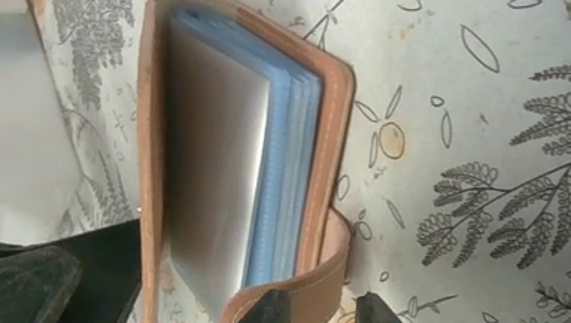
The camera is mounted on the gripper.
please estimate depth for point (525, 256)
129 mm
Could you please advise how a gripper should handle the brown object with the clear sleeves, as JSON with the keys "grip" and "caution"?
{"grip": "hold the brown cover gently by its edges", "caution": "avoid bending or pulling the clear sleeves"}
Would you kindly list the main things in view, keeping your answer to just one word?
Wallet
Estimate, in the real 3D scene, the distance from point (368, 96) to the strap seen at (321, 283).
49 mm
Work out how far the strap seen at (321, 283) is from the camera's viewpoint.
164 mm
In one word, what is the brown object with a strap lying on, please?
Cloth
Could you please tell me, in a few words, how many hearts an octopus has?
Three hearts
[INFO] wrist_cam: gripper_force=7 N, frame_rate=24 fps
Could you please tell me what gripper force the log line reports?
The log line reports a gripper force of 7 N.
